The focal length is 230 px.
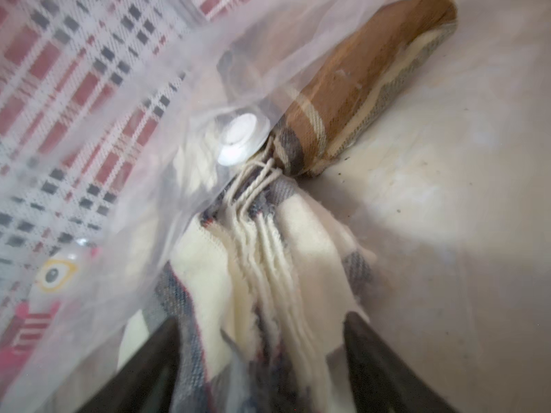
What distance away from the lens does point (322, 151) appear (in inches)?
6.66

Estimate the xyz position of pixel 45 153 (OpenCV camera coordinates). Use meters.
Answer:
(-0.455, -0.097, 0.421)

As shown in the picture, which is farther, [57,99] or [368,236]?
[57,99]

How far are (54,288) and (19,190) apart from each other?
222 millimetres

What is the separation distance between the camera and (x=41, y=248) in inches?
17.38

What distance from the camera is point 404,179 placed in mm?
153

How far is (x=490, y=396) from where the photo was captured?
0.323ft

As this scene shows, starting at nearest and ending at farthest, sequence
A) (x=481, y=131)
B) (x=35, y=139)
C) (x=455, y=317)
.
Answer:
1. (x=455, y=317)
2. (x=481, y=131)
3. (x=35, y=139)

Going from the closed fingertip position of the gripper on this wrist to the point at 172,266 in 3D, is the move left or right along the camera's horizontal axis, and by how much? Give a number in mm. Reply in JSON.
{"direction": "left", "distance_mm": 58}

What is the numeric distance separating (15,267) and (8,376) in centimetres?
20.1

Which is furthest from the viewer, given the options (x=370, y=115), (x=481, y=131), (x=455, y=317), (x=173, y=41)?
(x=173, y=41)

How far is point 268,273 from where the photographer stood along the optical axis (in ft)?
0.384

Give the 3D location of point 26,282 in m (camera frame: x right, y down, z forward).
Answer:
(-0.508, 0.144, 0.435)

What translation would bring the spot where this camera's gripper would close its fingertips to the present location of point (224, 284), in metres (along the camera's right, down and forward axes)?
(-0.019, -0.013, 0.019)

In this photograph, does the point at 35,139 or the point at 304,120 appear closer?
the point at 304,120

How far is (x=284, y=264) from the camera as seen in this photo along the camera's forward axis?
0.117 metres

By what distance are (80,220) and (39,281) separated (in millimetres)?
174

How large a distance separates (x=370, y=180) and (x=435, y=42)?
0.098m

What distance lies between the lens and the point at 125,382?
0.197ft

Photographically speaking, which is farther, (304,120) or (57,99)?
(57,99)

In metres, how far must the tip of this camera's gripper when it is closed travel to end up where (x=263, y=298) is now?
0.017

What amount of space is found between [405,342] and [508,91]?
0.141 m

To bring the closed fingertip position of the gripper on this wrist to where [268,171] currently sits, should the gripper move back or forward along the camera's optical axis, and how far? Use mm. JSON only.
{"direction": "forward", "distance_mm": 55}

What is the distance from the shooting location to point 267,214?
0.441ft

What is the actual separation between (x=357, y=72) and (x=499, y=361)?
5.99 inches

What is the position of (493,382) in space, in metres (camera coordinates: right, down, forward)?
(0.086, 0.065, 0.099)

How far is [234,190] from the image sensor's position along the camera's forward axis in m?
0.148
